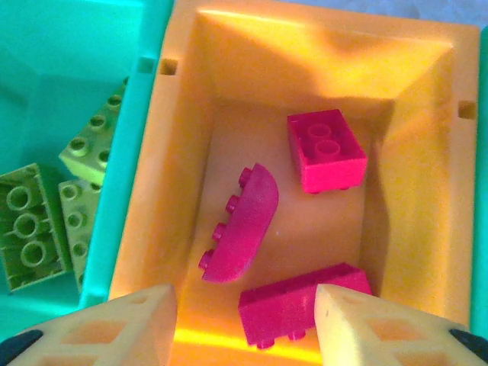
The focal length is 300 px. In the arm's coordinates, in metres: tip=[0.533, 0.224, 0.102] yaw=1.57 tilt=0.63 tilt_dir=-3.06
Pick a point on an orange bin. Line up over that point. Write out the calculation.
Orange bin: pixel (412, 152)
Spot straight below the gripper: (253, 272)
Error right in the picture ≈ 0.073 m
Error up in the picture ≈ 0.057 m
Picture right, in the arm's axes = (cos(yaw), sin(yaw)) = (cos(1.57), sin(1.57)) = (0.001, 1.000)
Picture up, in the arm's axes = (-sin(yaw), cos(yaw)) = (-1.000, 0.001)
Move = error right · picture right + error up · picture up = 0.073 · (0.001, 1.000) + 0.057 · (-1.000, 0.001) = (-0.057, 0.073) m
New position = tip + move = (0.533, 0.224) + (-0.057, 0.073) = (0.476, 0.297) m
Distance to move = √((-0.057)² + 0.073²) = 0.093 m
Already lined up (within 0.02 m)? 0.093 ≥ 0.02, so no
